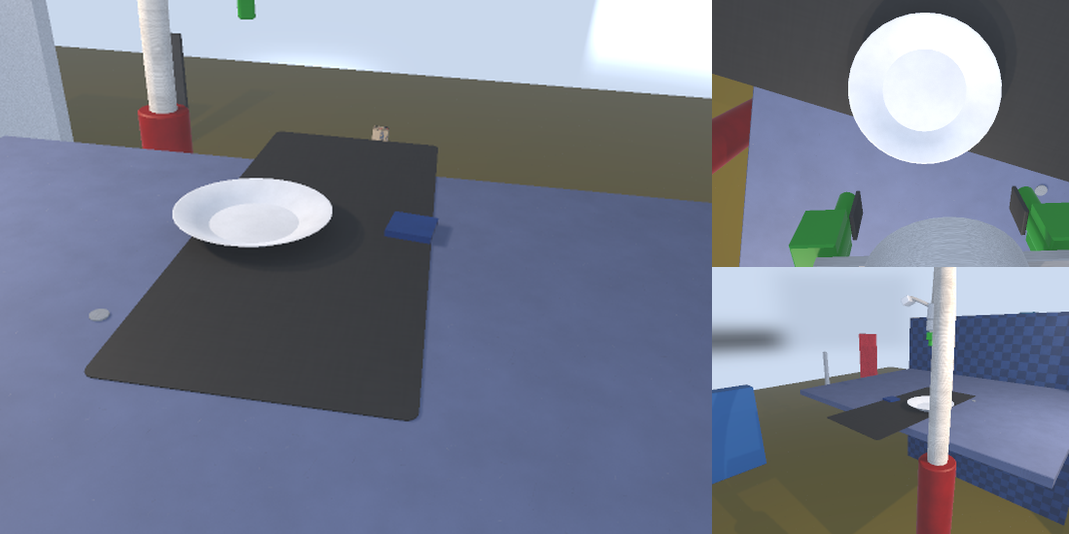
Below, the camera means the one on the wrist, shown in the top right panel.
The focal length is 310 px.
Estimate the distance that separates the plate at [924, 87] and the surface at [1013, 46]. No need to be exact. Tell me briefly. About 12 cm.
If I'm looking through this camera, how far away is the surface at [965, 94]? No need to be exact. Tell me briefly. Estimated at 41 cm.
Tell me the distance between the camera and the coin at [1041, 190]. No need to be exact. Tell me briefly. Depth: 45 cm.
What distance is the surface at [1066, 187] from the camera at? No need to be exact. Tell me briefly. Depth: 45 cm.
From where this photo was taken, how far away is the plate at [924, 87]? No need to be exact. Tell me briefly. The plate at [924, 87] sits about 41 cm away.
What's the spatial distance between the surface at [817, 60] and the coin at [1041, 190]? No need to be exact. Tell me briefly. The distance is about 38 cm.
